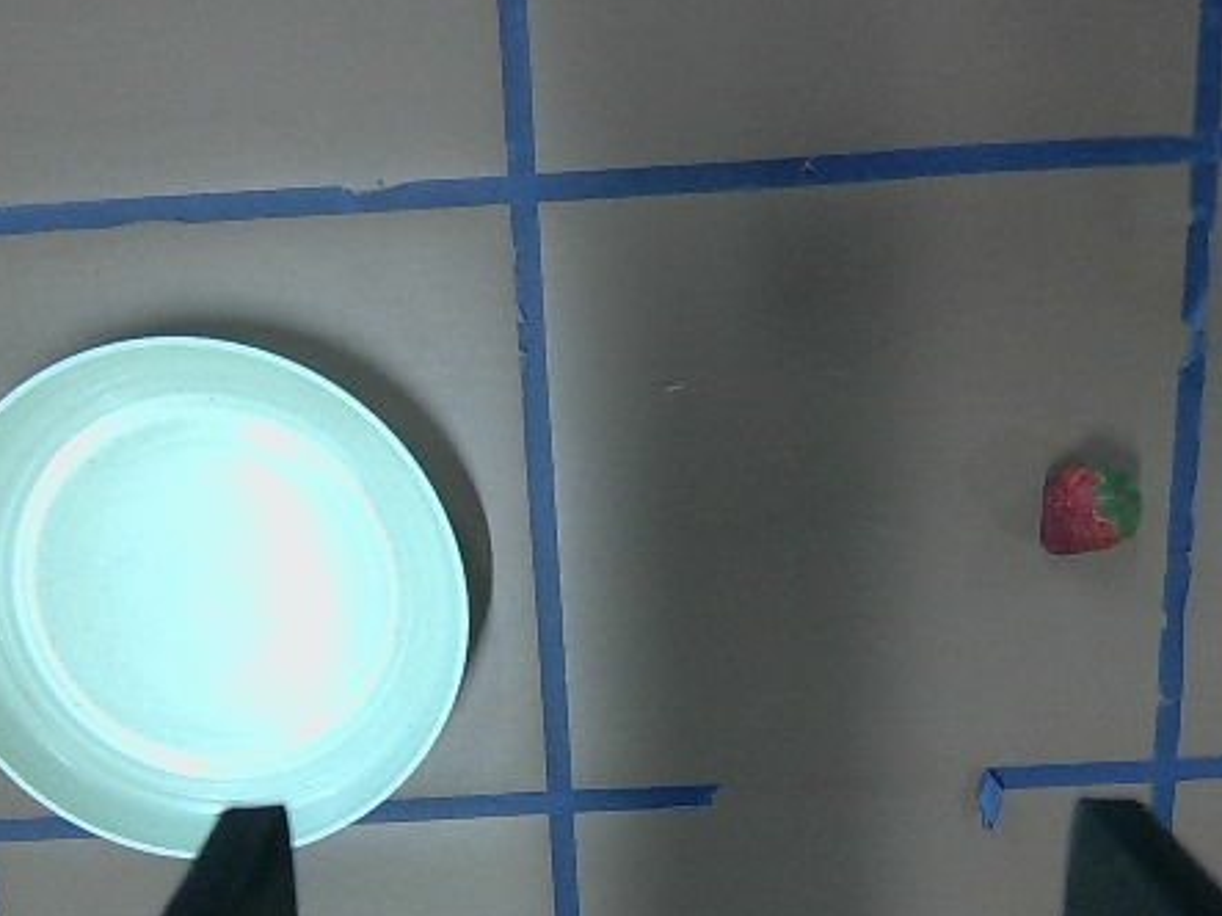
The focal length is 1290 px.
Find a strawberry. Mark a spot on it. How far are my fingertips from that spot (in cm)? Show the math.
Where the fingertips would meet: at (677, 837), depth ≈ 15.9 cm
Strawberry: at (1088, 503), depth ≈ 45.1 cm
Ahead = object depth − fingertip depth = 45.1 − 15.9 = 29.2 cm
Right of the fingertips ≈ 16.4 cm
Down from the fingertips ≈ -4.6 cm
Distance = √(ahead² + right² + down²) = √(29.2² + 16.4² + (-4.6)²) = 33.8 cm
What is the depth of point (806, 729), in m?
0.50
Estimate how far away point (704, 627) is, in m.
0.49
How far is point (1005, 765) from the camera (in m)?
0.51
